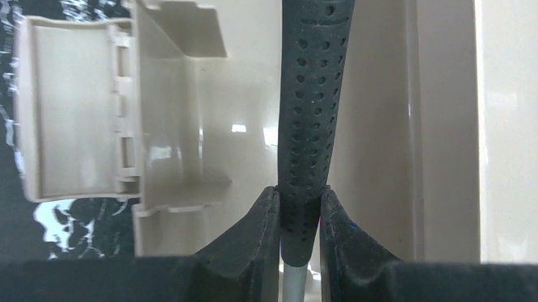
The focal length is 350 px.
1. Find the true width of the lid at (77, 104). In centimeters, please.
5.8 cm
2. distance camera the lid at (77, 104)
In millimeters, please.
169 mm
